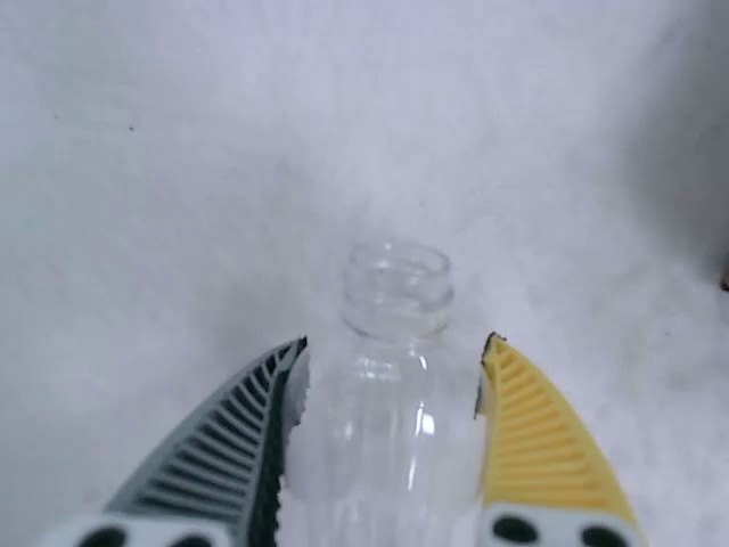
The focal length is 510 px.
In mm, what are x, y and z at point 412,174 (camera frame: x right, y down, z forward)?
(16, -33, 166)

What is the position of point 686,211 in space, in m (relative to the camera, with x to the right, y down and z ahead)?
(0.102, -0.020, 0.163)

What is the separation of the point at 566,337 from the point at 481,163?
63 millimetres

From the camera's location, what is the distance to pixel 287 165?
0.167 meters

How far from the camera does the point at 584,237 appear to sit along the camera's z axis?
16.5 centimetres

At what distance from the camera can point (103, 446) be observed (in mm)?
174

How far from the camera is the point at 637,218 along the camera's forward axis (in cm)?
16.4

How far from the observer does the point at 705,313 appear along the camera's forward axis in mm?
165

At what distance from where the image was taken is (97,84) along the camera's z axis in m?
0.168

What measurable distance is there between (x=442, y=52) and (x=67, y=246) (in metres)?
0.137

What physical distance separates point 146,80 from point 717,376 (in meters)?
0.208

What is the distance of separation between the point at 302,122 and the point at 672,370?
14.2cm

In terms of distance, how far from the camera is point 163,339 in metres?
0.172

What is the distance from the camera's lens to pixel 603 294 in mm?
165
